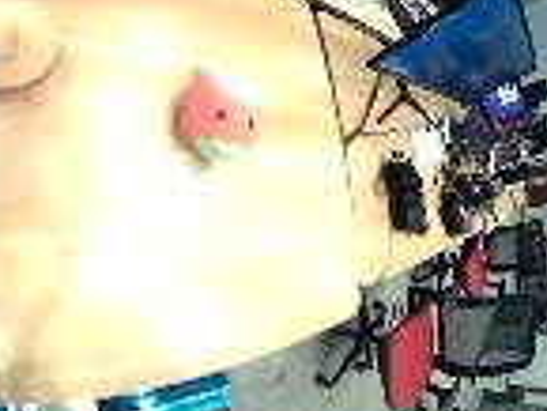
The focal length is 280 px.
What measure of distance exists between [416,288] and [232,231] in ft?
4.302

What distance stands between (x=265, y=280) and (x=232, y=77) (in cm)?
32.0

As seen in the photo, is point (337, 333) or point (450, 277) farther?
point (450, 277)

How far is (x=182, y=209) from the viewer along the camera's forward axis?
39.0cm

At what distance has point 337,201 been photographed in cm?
58.9

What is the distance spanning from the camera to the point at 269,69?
514mm

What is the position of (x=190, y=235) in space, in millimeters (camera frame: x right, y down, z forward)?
(-117, 45, 394)

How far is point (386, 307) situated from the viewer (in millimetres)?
1904

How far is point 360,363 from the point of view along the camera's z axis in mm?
1736

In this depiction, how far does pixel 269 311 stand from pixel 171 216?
8.92 inches

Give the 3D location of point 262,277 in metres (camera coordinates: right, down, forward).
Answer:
(-0.017, 0.117, 0.463)

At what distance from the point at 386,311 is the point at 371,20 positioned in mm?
1661

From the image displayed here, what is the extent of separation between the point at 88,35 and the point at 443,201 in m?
1.188

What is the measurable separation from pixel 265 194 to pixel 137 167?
0.215 metres

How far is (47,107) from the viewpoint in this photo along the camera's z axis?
0.279 m

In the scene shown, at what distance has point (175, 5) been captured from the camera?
0.400m

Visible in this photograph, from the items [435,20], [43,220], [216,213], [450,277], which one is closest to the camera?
[43,220]

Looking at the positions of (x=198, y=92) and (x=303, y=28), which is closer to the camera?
(x=198, y=92)

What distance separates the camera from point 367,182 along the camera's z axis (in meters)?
0.739

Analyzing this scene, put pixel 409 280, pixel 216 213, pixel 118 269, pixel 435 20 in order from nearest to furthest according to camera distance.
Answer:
pixel 118 269, pixel 216 213, pixel 435 20, pixel 409 280

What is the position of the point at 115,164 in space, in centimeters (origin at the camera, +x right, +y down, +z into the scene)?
(-20.9, -5.1, 33.5)

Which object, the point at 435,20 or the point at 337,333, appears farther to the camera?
the point at 337,333

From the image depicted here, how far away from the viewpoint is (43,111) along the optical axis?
27.6 centimetres
